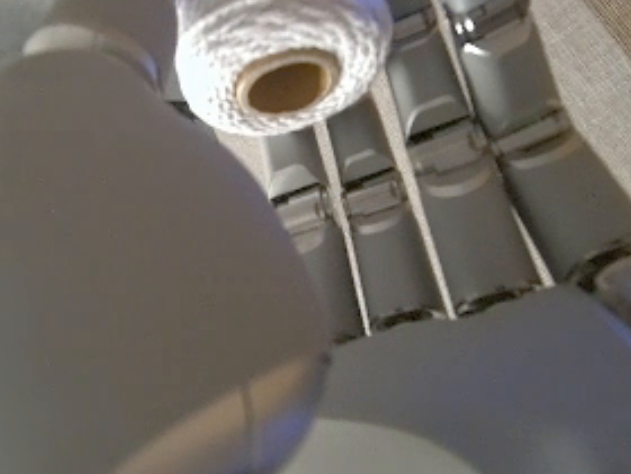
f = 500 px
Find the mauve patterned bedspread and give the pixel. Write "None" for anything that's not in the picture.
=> None
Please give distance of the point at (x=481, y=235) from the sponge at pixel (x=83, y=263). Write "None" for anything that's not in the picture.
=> None
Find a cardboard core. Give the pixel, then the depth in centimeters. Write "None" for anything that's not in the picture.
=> (x=280, y=89), 11.8 cm
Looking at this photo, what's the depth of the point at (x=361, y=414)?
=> 6.4 cm
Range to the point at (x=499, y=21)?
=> 10.7 cm
